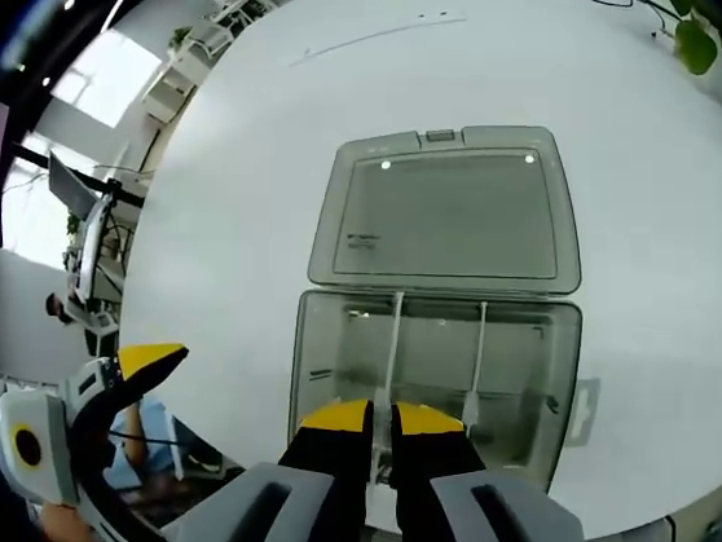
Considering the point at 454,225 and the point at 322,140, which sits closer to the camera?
the point at 454,225

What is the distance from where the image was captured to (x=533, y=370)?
0.454ft

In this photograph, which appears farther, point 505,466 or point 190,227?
point 190,227

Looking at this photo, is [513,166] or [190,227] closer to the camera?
[513,166]

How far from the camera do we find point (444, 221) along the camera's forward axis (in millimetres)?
163

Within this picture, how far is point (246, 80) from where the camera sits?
0.423m

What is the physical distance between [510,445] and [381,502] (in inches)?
4.34

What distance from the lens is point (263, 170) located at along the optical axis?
296 mm

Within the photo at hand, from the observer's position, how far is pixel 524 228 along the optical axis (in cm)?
13.9

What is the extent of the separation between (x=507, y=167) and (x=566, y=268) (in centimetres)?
7.8

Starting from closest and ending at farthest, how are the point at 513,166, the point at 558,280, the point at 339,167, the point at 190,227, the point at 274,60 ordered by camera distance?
the point at 558,280, the point at 513,166, the point at 339,167, the point at 190,227, the point at 274,60

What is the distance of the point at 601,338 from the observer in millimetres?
122

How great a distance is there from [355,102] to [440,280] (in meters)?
0.225

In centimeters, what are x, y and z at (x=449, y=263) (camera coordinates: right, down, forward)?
(5.1, -0.5, 15.3)

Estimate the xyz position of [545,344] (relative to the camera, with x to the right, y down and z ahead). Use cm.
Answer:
(11.5, 4.6, 13.9)

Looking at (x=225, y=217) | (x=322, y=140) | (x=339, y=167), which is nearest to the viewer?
(x=339, y=167)

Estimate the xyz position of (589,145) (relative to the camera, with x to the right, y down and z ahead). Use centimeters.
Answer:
(18.1, -10.5, 14.6)

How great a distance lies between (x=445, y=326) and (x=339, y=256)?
84mm

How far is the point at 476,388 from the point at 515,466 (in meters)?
0.066

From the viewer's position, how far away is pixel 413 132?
7.06 inches

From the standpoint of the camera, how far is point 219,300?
0.279 meters

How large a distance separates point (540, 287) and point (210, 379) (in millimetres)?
326

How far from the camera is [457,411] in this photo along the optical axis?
153mm
